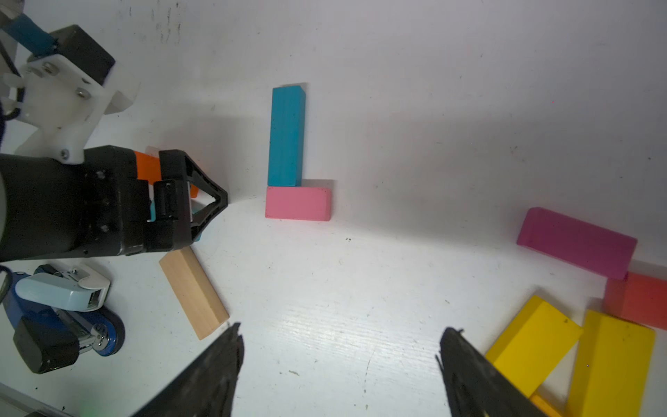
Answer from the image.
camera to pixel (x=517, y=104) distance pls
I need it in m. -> Looks like 0.191 metres.
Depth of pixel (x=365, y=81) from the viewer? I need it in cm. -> That's 22.0 centimetres.
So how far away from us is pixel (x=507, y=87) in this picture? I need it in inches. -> Depth: 7.6 inches.
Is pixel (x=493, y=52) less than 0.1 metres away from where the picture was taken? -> No
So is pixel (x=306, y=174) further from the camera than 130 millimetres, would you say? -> Yes
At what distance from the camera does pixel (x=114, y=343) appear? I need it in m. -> Approximately 0.257 metres.
